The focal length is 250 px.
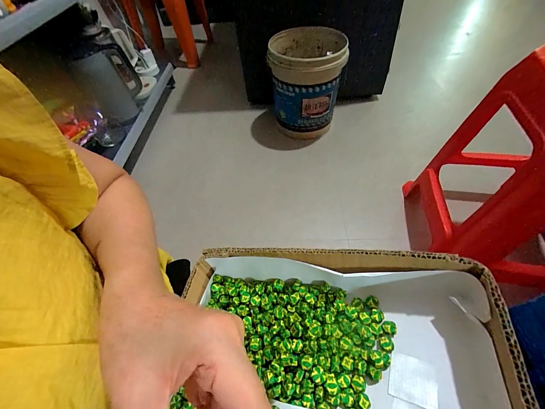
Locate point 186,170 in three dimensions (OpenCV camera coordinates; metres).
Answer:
(-0.361, -0.143, 1.041)

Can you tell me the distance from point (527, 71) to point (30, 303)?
0.726m

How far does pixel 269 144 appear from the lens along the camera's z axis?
3.478ft

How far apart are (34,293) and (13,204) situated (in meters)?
0.053

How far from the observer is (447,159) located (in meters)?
0.697

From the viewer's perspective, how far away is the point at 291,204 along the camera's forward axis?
91.0cm

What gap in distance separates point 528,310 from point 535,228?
155 mm

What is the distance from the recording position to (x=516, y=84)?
463 mm

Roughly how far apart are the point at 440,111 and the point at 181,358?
1.268 meters

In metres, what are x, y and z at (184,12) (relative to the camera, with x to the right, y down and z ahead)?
(-0.486, -1.064, 1.366)

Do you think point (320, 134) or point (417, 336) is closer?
point (417, 336)

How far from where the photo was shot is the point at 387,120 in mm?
990

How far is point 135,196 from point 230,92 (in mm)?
1235

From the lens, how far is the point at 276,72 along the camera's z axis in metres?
0.847

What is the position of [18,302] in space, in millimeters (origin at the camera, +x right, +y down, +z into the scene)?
(-133, 51, 129)

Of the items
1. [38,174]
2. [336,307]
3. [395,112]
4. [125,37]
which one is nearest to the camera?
[38,174]

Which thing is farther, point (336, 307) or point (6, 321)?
point (336, 307)

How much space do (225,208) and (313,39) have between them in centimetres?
67.7

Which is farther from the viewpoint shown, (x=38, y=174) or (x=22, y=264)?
(x=38, y=174)

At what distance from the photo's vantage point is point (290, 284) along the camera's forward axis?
0.281 metres

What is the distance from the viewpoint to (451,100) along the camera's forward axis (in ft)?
3.530

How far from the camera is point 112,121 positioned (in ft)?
3.046

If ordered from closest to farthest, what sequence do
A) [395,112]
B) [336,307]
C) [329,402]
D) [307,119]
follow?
1. [329,402]
2. [336,307]
3. [307,119]
4. [395,112]
